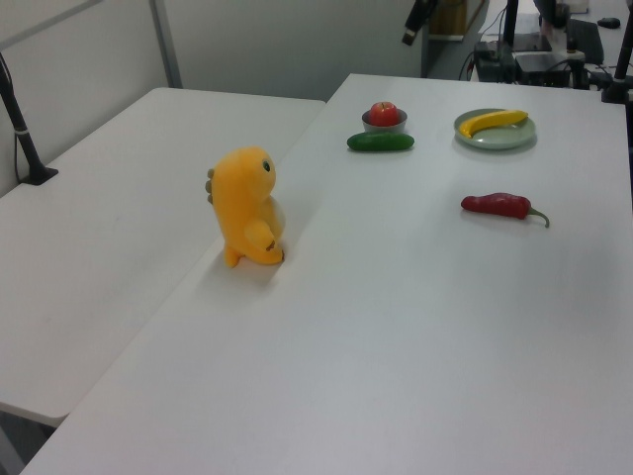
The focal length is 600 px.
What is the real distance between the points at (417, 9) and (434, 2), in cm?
5.1
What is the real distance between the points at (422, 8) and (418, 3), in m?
0.011
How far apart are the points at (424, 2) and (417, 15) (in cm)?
2.5
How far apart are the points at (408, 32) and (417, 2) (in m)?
0.069
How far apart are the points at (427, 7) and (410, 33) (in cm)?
7.2
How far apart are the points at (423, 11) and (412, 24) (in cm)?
3.6
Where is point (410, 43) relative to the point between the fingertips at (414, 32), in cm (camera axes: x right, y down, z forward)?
-1.4, 3.3, -3.6
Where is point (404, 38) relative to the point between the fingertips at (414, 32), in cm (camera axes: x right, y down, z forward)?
-2.7, 2.4, -3.6
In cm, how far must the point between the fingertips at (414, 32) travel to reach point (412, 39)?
5.3
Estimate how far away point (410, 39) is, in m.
1.162
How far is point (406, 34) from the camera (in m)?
1.159
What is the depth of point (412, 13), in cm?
111.0
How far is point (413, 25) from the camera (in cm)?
112.7
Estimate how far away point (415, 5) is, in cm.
109.9
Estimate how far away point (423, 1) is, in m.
1.093
